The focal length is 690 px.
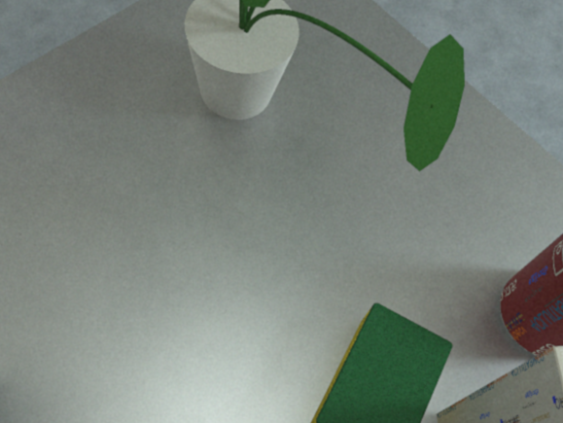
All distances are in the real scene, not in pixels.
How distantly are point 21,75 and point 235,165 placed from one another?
7.74 inches

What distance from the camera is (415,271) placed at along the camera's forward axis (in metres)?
0.545

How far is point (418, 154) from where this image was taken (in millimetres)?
432

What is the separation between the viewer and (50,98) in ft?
1.889

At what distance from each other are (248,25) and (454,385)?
310mm

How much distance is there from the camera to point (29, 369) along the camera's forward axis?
1.558ft

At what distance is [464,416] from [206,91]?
12.46 inches

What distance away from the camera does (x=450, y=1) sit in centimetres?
165.4

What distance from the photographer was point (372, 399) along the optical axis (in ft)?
1.486

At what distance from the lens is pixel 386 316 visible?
481mm

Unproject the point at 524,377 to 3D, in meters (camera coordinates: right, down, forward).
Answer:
(0.130, 0.089, 0.365)

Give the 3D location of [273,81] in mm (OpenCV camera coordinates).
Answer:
(-6, -103, 545)

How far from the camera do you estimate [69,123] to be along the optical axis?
0.567 meters

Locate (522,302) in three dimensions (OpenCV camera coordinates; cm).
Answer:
(17.6, 6.7, 49.8)

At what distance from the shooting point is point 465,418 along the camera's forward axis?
1.451 ft
